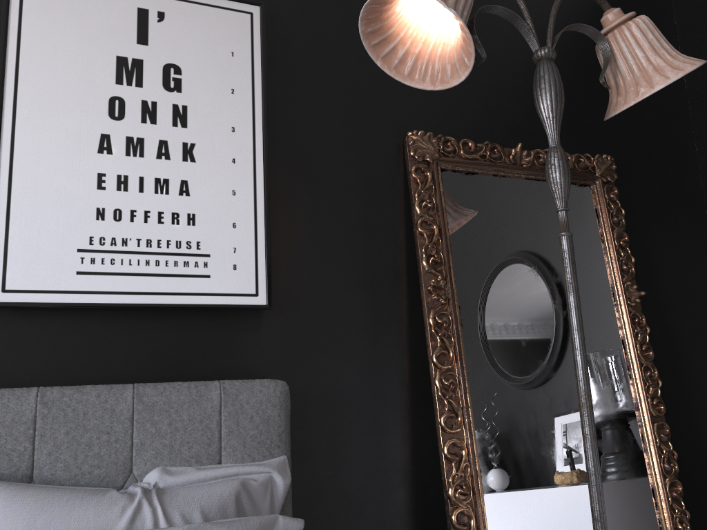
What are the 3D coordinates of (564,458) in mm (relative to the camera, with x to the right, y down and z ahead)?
(735, 632, 2134)

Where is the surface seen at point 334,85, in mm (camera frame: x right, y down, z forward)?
(-69, -702, 2235)

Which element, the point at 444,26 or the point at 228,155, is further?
the point at 228,155

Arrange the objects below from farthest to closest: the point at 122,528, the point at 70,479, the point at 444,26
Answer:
the point at 444,26, the point at 70,479, the point at 122,528

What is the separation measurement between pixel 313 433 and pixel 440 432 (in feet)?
1.35

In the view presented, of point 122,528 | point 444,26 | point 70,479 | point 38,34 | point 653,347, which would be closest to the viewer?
point 122,528

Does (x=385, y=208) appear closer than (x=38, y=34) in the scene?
No

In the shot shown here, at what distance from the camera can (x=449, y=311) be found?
2.12m

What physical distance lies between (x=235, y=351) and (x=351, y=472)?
0.54 metres

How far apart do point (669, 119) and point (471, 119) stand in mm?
1109

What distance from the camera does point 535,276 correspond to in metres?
2.32

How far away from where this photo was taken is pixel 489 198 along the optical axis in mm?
2340

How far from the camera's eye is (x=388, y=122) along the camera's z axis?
90.1 inches

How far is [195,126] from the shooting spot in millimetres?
1954

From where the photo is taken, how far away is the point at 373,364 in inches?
81.7

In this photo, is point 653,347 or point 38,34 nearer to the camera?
point 38,34

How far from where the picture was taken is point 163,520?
4.60 ft

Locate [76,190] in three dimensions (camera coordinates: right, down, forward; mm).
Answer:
(-807, -254, 1781)

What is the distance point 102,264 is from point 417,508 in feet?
4.15

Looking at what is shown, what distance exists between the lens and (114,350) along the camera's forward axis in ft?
5.85

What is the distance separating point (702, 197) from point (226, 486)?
2.51 metres

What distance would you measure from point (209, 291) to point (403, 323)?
69cm

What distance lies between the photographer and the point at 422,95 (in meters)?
2.37
